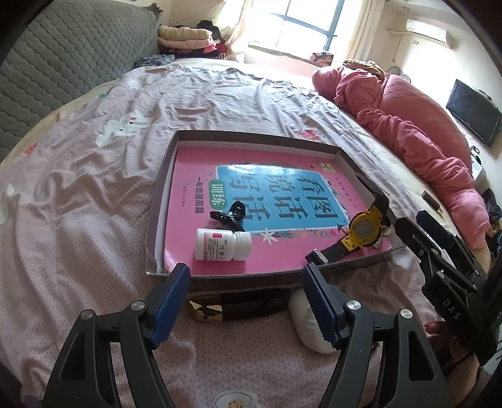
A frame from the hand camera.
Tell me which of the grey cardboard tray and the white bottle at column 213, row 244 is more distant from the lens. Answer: Farther: the grey cardboard tray
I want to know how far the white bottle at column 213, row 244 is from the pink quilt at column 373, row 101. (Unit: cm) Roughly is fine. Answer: It comes to 99 cm.
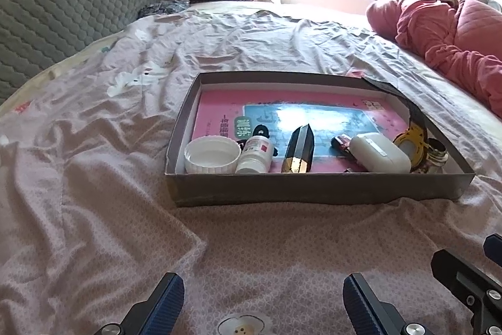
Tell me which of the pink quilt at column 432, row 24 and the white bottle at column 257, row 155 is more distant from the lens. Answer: Farther: the pink quilt
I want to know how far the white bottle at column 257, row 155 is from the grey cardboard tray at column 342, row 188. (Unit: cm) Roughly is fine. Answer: It comes to 7 cm.
